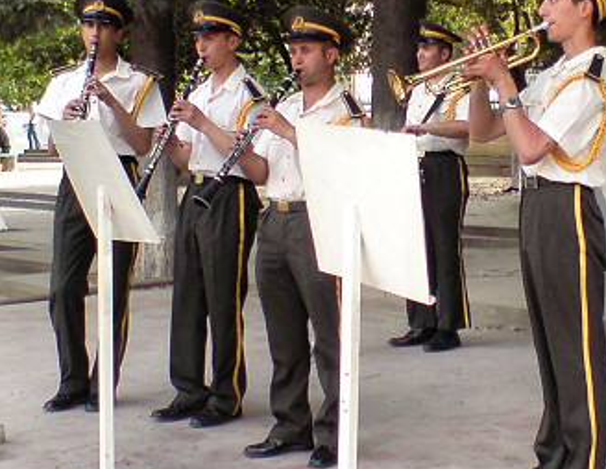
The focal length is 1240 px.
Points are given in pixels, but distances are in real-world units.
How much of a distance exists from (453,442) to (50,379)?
2708 mm

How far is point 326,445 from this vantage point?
5.58 metres

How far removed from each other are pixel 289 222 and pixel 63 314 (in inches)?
62.0

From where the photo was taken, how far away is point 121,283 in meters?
6.79

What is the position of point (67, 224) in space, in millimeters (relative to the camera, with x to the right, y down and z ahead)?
(-1238, -58, 6704)

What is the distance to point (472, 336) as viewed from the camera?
887cm

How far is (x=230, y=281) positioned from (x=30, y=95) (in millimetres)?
39082

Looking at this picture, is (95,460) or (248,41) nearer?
(95,460)

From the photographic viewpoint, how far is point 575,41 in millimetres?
4611

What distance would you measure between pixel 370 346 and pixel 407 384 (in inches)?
50.8

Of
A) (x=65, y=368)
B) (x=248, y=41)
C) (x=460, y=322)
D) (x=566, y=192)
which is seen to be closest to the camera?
(x=566, y=192)

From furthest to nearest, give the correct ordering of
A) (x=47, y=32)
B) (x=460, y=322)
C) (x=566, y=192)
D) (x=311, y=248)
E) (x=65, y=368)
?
(x=47, y=32) > (x=460, y=322) > (x=65, y=368) > (x=311, y=248) > (x=566, y=192)

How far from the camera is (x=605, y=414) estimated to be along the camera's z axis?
15.0 ft

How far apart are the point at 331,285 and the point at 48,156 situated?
37.0 meters

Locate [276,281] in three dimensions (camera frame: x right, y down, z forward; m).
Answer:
(-0.12, 0.22, 5.83)

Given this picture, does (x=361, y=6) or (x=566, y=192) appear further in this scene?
(x=361, y=6)

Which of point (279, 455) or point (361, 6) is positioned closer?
point (279, 455)

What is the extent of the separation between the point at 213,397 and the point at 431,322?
2394mm

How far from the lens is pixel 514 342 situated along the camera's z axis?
28.1ft

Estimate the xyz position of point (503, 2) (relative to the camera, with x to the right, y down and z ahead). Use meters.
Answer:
(3.64, -4.22, 22.29)

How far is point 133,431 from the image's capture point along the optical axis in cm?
629

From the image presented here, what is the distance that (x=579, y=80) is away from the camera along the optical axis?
14.6 ft

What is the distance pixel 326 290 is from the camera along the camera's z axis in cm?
569
